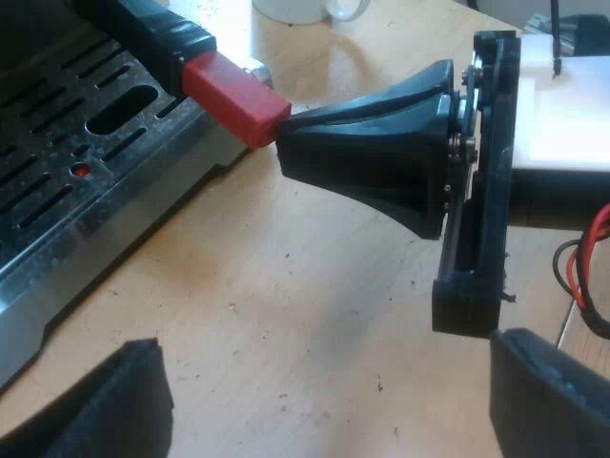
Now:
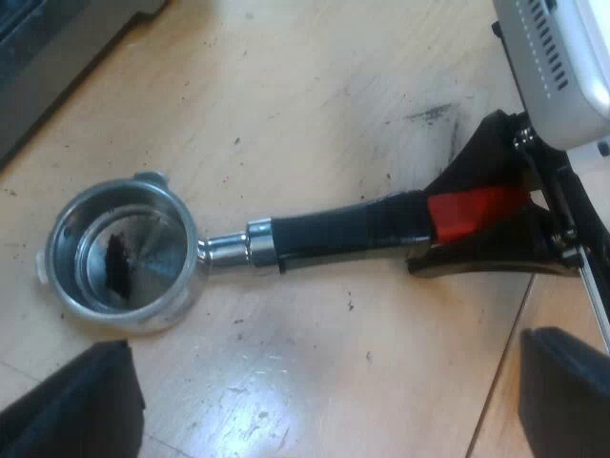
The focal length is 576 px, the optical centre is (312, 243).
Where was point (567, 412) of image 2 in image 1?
on the gripper
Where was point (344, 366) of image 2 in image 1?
[374, 439]
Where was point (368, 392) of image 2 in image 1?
out of view
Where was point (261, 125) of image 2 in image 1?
[307, 244]
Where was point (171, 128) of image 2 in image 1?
[236, 246]
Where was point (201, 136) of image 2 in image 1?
[259, 253]
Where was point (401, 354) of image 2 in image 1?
[426, 431]
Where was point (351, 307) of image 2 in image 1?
[380, 388]
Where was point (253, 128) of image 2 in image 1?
[300, 246]
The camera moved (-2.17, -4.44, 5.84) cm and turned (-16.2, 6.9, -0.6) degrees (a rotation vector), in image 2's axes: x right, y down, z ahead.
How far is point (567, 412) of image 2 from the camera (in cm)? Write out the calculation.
Same point in image 1: it moves with the camera, so can't triangulate
Depth ≈ 10.0 cm
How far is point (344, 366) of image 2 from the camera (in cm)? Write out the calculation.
Same point in image 1: (374, 439)
Lens distortion: small
With the camera's turn undone = (374, 439) rotated by (16.2, -6.9, 0.6) degrees = (301, 269)
Shift in y = 269 - 366 = -97 px
Pixels from centre = 269 - 243 = 26 px
Depth = (focal length * move down - pixels from centre * move ahead) / shift = (576 * (-4.44) - 26 * 5.84) / (-97) = (-2557.44 - 151.84) / (-97) = -2709.28 / (-97) = 27.9 cm
